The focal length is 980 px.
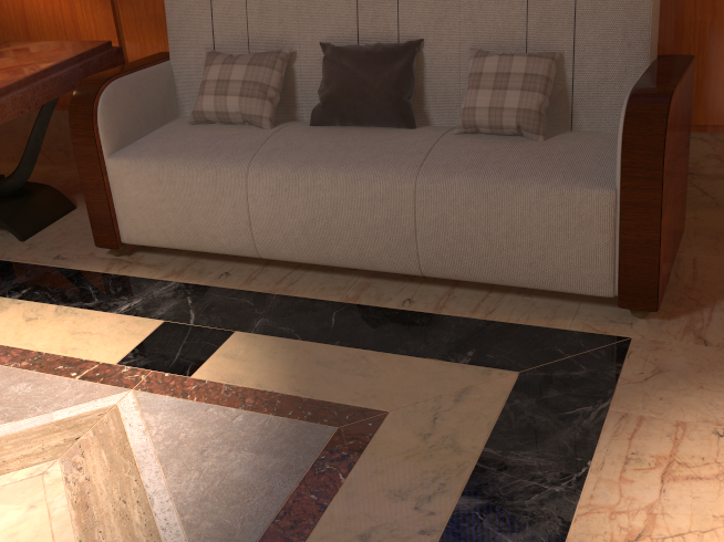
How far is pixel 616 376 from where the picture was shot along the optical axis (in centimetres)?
238

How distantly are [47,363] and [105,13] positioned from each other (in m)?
1.62

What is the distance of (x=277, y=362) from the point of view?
2567 millimetres

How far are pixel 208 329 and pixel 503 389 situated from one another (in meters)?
0.87

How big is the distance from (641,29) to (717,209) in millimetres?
757

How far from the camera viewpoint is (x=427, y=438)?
2220mm

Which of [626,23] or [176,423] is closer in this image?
[176,423]

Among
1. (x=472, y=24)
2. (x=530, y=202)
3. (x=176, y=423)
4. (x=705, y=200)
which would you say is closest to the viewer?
(x=176, y=423)

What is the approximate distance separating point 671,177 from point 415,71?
0.85 m

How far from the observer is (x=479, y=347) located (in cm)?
255

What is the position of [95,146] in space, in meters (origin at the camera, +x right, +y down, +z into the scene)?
(-0.84, -0.39, 3.04)

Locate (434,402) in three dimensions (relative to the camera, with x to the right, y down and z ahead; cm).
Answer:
(17, 31, 235)

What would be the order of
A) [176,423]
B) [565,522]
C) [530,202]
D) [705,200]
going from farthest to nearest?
[705,200]
[530,202]
[176,423]
[565,522]

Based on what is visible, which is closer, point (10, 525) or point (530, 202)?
point (10, 525)

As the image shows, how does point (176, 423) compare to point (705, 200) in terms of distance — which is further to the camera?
point (705, 200)

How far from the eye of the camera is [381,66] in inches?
115

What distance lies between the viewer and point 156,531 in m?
2.01

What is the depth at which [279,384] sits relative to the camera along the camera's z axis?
2471mm

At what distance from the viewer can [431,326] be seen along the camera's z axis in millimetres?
2665

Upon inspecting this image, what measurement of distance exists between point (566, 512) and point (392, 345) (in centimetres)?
75

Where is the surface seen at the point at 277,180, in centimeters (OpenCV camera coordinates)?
(-25, -26, 284)

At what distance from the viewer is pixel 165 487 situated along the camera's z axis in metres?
2.14

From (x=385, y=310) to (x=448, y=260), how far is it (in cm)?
23
